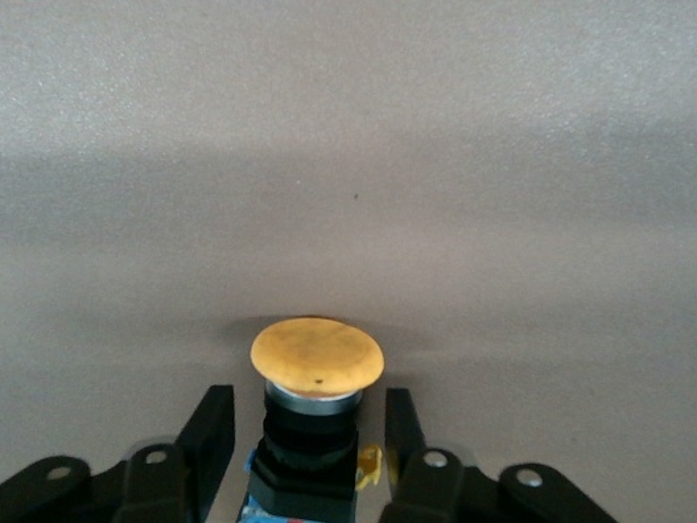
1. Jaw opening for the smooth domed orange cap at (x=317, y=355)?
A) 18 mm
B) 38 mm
B)
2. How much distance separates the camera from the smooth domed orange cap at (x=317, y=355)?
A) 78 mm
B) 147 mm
B)
